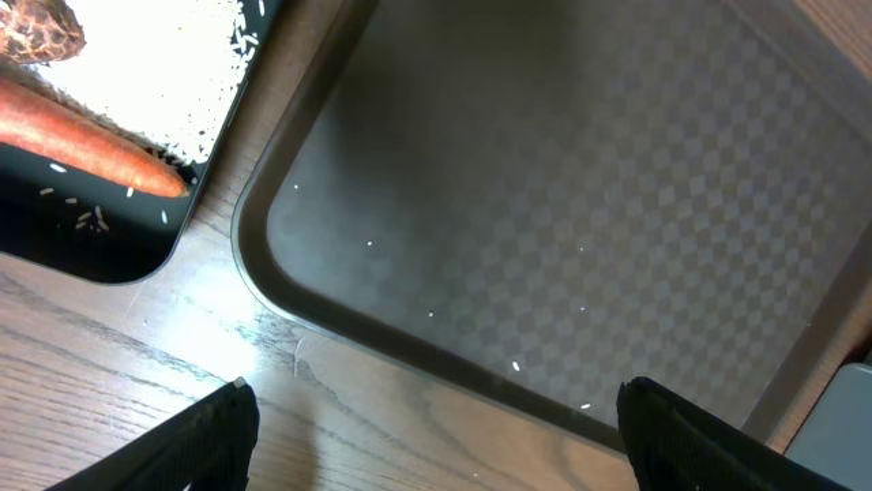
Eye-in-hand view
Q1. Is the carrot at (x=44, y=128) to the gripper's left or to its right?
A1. left

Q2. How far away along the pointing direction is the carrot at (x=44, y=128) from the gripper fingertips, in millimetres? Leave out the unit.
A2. 113

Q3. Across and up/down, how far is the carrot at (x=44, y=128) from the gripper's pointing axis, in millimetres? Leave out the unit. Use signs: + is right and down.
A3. -163, -36

